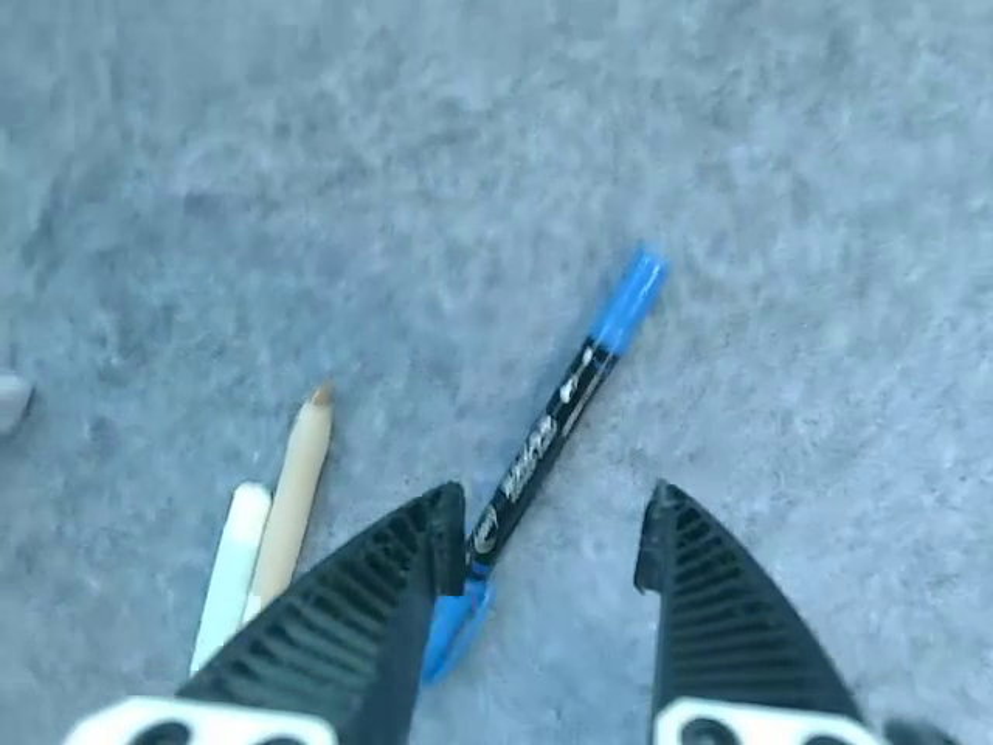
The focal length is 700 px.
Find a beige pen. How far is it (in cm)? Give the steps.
Pixel: (307, 443)
Edges: (273, 500), (309, 510)
Size in pixels = sqrt((309 - 273)^2 + (510 - 500)^2) = 37 px
Real size: about 1.1 cm
Distance from the camera = focal length * real size / size in pixels = 700 * 1.1 / 37 = 20.8 cm
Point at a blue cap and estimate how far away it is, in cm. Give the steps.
Pixel: (640, 287)
Edges: (604, 347), (658, 254)
Size in pixels = sqrt((658 - 604)^2 + (347 - 254)^2) = 108 px
Real size: about 2.6 cm
Distance from the camera = focal length * real size / size in pixels = 700 * 2.6 / 108 = 16.9 cm
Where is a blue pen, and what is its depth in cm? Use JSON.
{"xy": [456, 621], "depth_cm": 19.8}
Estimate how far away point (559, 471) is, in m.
0.192
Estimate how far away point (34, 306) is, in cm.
20.4
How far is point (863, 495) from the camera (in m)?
0.182
